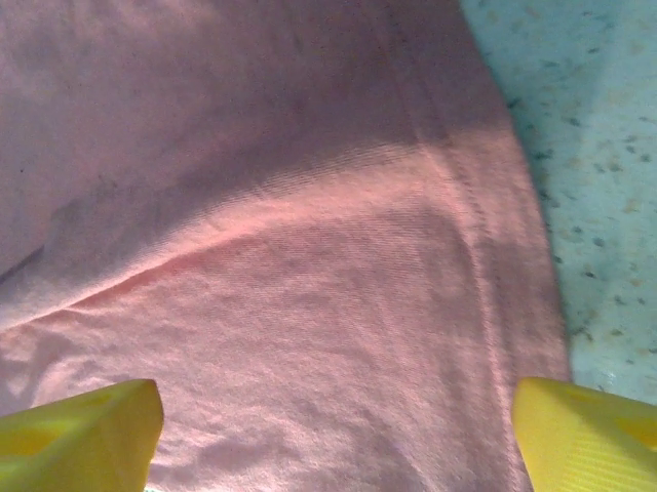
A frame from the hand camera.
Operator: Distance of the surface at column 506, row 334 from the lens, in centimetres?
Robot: Close to 11.1 centimetres.
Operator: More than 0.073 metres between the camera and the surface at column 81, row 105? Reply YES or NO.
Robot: YES
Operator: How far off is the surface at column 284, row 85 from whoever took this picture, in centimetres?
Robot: I'd estimate 11.8 centimetres.
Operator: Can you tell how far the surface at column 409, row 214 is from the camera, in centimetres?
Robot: It's roughly 11.3 centimetres from the lens.
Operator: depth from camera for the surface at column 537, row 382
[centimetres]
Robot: It's about 8.4 centimetres away.
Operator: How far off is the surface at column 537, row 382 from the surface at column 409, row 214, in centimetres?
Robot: Around 5.2 centimetres.
